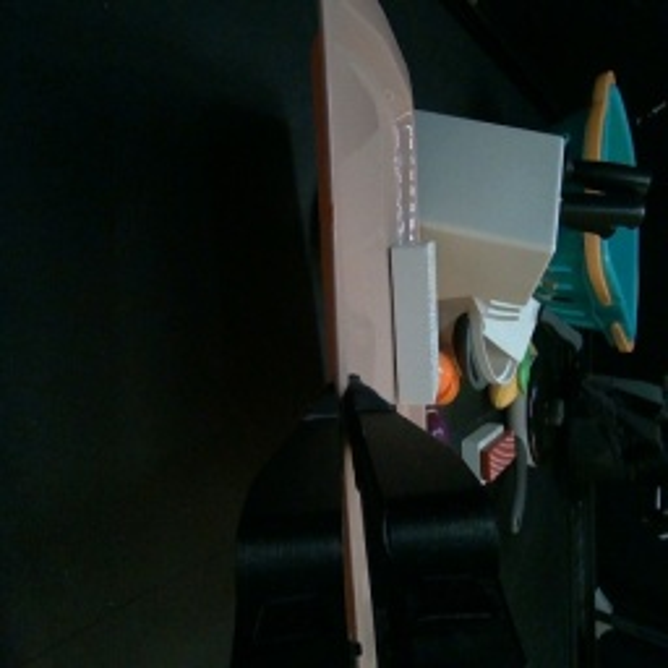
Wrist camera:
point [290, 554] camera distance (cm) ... 7.0
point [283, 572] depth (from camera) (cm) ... 6.9
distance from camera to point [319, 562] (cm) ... 7.0
